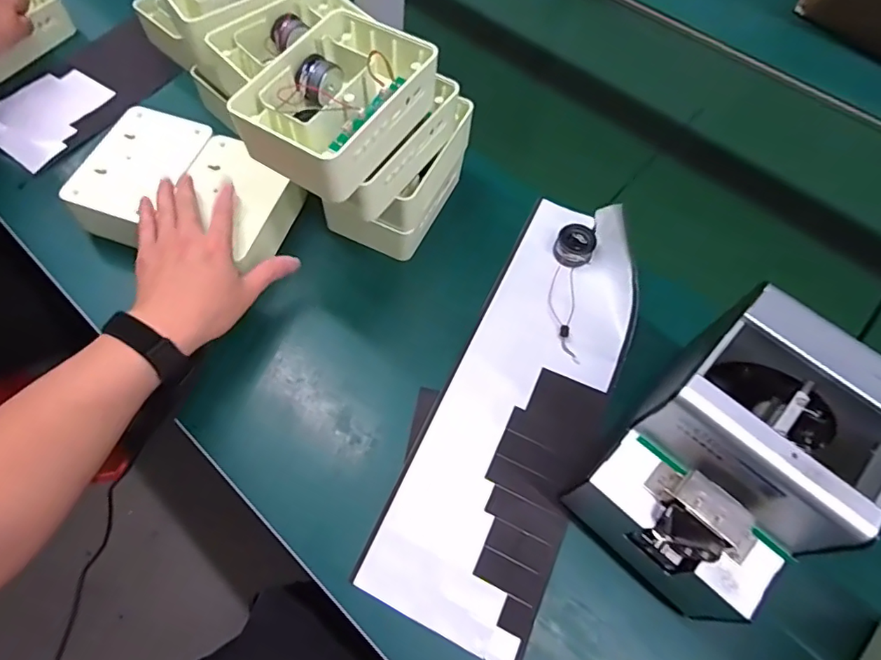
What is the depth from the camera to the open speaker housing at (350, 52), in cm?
41.4
